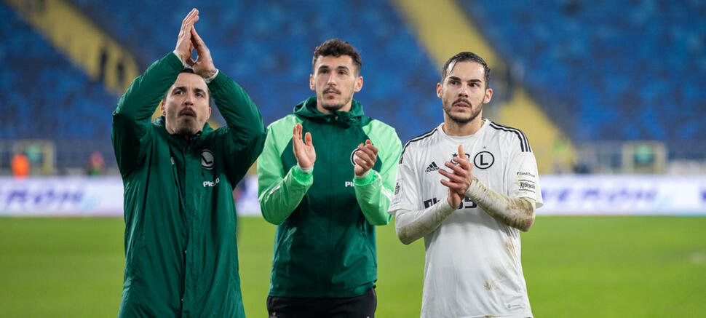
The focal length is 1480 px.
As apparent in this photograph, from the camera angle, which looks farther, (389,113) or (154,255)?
(389,113)

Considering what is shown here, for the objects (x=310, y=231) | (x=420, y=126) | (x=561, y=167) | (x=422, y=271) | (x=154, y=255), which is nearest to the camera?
(x=154, y=255)

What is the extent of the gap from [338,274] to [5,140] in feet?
162

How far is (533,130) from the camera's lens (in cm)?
5797

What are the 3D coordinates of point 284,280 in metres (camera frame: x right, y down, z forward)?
(-0.37, 0.66, 8.07)

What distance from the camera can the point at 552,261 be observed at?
79.8ft

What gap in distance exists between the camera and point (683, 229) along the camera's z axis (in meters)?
32.5

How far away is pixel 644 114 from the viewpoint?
5706cm

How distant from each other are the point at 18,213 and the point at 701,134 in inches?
1104

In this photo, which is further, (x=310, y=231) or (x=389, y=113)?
(x=389, y=113)

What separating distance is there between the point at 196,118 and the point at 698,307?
426 inches

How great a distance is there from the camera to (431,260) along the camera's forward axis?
6969 millimetres

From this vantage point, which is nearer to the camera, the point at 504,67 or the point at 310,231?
the point at 310,231

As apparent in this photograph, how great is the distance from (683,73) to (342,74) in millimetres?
52738

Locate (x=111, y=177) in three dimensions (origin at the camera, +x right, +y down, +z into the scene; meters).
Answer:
(-6.41, 0.50, 39.34)

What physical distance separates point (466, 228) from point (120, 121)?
1.67 meters

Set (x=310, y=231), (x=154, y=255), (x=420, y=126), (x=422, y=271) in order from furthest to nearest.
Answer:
(x=420, y=126)
(x=422, y=271)
(x=310, y=231)
(x=154, y=255)

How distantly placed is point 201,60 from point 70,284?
536 inches

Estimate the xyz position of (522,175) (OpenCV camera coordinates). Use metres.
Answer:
(0.79, 0.07, 6.88)

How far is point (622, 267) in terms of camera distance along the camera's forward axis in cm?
2294

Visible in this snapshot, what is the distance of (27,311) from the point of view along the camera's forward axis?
1617cm

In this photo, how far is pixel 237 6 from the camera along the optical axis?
6212 cm

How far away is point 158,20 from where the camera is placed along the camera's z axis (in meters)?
61.1
